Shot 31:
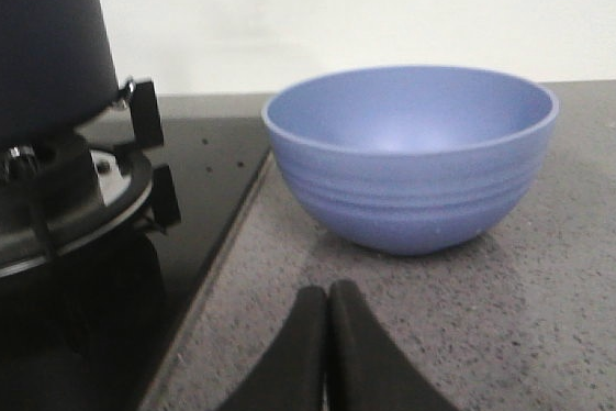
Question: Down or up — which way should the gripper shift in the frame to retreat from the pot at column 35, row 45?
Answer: down

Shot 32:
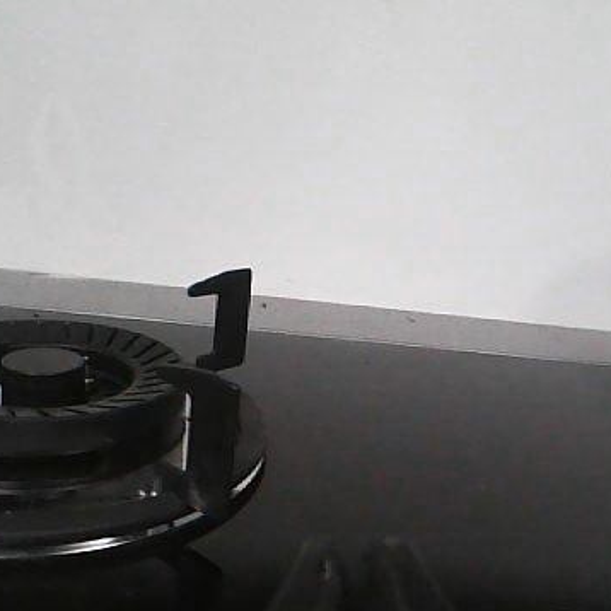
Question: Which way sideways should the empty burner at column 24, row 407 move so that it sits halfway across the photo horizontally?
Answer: right

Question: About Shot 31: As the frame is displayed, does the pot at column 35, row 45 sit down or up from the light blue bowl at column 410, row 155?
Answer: up

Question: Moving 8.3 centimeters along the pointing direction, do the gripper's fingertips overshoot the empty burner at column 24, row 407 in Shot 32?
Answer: no

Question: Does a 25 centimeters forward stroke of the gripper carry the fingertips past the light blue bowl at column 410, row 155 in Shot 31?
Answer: yes

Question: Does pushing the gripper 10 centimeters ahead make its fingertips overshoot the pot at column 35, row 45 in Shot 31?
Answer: no

